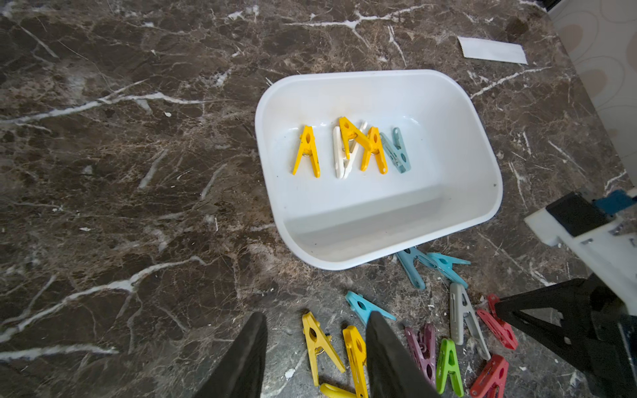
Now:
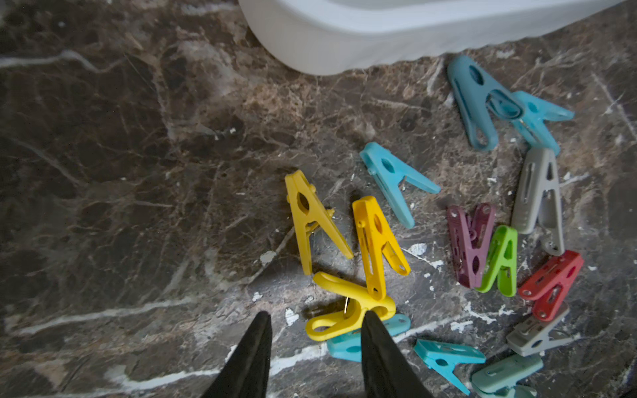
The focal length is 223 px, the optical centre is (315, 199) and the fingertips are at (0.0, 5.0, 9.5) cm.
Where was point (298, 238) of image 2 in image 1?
[310, 359]
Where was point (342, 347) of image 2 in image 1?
out of view
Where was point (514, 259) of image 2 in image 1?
[456, 365]
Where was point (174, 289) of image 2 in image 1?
out of view
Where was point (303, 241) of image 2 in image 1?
[313, 361]
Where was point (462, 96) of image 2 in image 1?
[400, 258]
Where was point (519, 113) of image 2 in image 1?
[436, 266]
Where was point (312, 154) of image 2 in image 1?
[316, 299]
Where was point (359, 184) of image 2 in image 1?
[346, 316]
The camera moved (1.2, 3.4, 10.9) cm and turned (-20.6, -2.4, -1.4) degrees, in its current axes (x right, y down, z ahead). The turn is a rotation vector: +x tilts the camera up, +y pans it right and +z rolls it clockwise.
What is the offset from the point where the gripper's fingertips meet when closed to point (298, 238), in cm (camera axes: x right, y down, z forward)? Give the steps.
In image 1: (310, 359)
Lens distortion: small, but non-square pixels can throw off triangulation
Estimated depth ~ 12.4 cm
Right of the camera = (x - centre x) * depth / focal length = (298 - 315) * 12.4 / 223 = -0.9 cm
Down from the camera = (y - centre y) * depth / focal length = (238 - 199) * 12.4 / 223 = 2.2 cm
From the fingertips = (right, down, depth) - fingertips = (-0.9, 2.2, 12.4) - (0.0, 5.0, 9.5) = (-0.9, -2.8, 2.9) cm
If I closed now, would that point be between the fingertips? no
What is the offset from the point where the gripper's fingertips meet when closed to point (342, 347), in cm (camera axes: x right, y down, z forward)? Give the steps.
In image 1: out of view, so can't triangulate
Estimated depth ~ 13.6 cm
Right of the camera ~ 1.7 cm
Down from the camera ~ 8.5 cm
From the fingertips = (right, down, depth) - fingertips = (1.7, 8.5, 13.6) - (0.0, 5.0, 9.5) = (1.7, 3.5, 4.1) cm
If I closed now, would that point be between the fingertips? no
